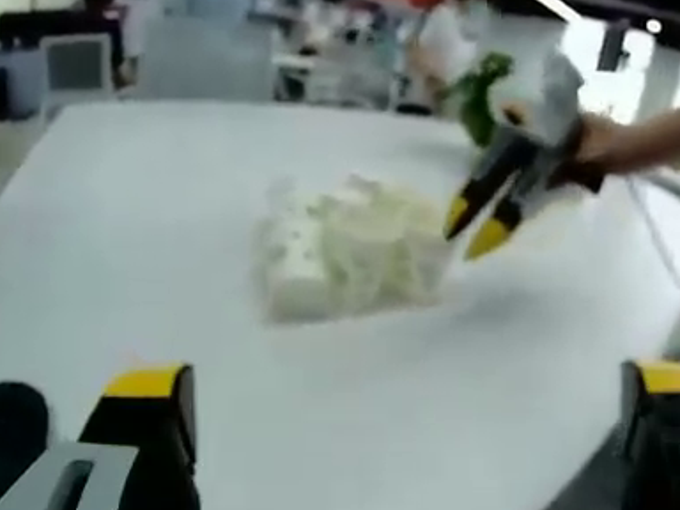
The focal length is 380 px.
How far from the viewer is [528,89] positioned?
25.5cm

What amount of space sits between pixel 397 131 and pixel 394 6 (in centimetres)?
519.5

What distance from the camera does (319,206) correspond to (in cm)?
39.6

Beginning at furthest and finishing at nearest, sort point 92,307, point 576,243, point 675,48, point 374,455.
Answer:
1. point 675,48
2. point 576,243
3. point 92,307
4. point 374,455

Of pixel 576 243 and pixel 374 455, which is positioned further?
pixel 576 243

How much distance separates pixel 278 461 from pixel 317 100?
2832mm

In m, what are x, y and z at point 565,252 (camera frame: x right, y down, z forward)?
(0.380, 0.004, 0.559)

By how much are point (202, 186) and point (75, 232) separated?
21.7cm

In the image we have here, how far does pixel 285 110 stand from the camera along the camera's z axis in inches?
42.78

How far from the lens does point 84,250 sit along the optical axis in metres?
0.349

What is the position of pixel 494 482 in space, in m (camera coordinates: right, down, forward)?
(0.099, 0.164, 0.214)

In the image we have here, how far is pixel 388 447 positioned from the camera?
0.783 feet

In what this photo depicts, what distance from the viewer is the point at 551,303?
1.375ft

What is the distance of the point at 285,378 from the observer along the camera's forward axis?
0.919ft

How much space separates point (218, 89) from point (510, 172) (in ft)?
3.404

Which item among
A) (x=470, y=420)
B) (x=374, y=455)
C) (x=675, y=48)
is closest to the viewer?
(x=374, y=455)

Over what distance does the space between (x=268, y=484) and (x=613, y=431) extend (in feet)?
0.940

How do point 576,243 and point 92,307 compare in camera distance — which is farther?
point 576,243

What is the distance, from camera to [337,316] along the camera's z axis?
13.96 inches

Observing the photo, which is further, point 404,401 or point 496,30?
point 496,30

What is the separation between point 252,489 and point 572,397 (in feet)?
0.920

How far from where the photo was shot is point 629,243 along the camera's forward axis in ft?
2.140

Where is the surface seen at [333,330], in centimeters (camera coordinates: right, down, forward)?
(-0.6, 6.8, 33.7)
